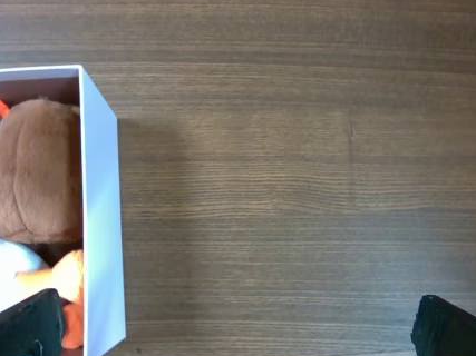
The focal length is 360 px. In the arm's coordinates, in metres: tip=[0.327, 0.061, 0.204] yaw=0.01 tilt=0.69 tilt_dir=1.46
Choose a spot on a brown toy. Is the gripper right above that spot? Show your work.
Brown toy: at (34, 203)
Going straight down, the gripper lands at: (221, 282)
Offset right in the image: about -0.125 m
Offset up in the image: about 0.050 m
Image right, in the arm's axes = (cos(yaw), sin(yaw)) = (cos(0.01), sin(0.01)) = (1.000, 0.010)
Image up, in the arm's axes = (-sin(yaw), cos(yaw)) = (-0.010, 1.000)
Move = offset right * image right + offset up * image up = -0.125 * (1.000, 0.010) + 0.050 * (-0.010, 1.000) = (-0.126, 0.049) m
New position = tip + move = (0.327, 0.061) + (-0.126, 0.049) = (0.201, 0.110) m
Length of the move = sqrt((-0.126)^2 + 0.049^2) = 0.135 m
Lined up (within 0.02 m)? 0.135 >= 0.02, so no
